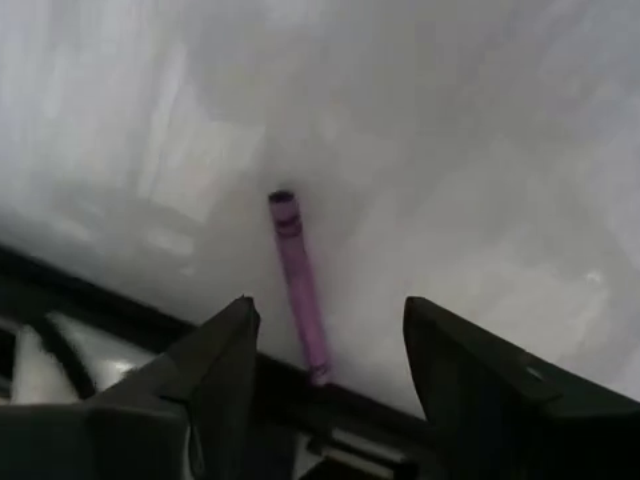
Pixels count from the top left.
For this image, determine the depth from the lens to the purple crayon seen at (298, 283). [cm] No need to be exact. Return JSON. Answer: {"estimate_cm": 13}
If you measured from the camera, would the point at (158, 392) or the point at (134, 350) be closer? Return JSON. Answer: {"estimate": "point at (158, 392)"}
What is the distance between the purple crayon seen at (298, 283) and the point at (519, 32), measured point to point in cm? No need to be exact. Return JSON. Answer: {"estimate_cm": 8}
